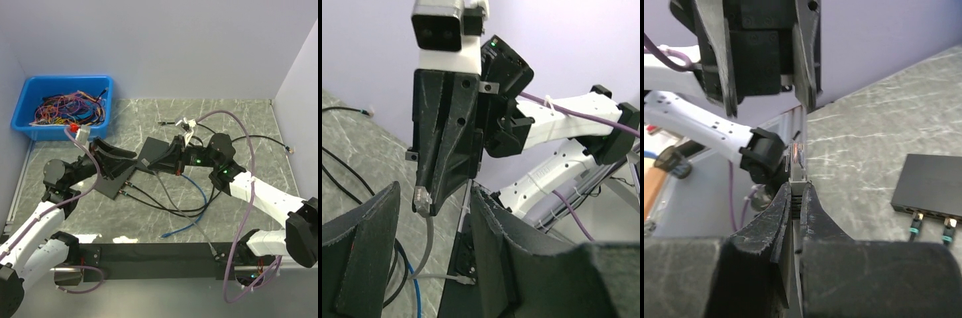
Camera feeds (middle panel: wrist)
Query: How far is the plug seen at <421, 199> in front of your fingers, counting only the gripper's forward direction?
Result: around 11 mm
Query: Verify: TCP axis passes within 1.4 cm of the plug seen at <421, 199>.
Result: nope
